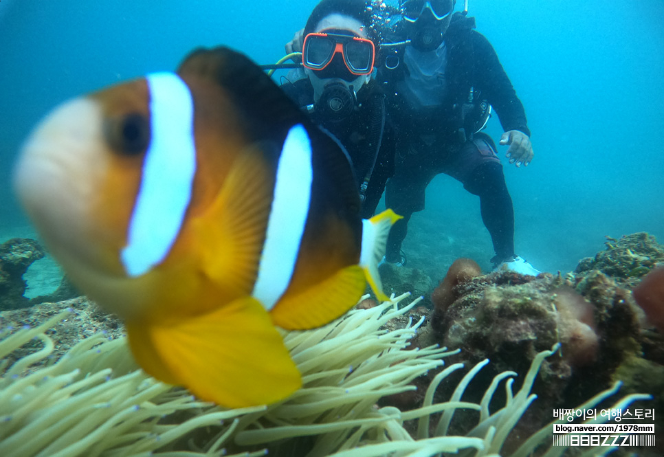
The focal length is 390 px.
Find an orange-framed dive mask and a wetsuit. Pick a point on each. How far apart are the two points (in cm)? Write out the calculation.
Orange-framed dive mask: pixel (335, 45), depth ≈ 98.9 cm
Wetsuit: pixel (450, 128), depth ≈ 128.4 cm
Difference in the image plane ≈ 40.8 cm
Depth difference = 128.4 − 98.9 = 29.5 cm
Distance = √(difference in the image plane² + depth difference²) = √(40.8² + 29.5²) = 50.3 cm
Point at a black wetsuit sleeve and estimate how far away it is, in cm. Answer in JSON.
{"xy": [497, 86], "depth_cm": 130.7}
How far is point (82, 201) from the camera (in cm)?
26.2
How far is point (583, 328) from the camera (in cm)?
46.4
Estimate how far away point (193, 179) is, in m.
0.280
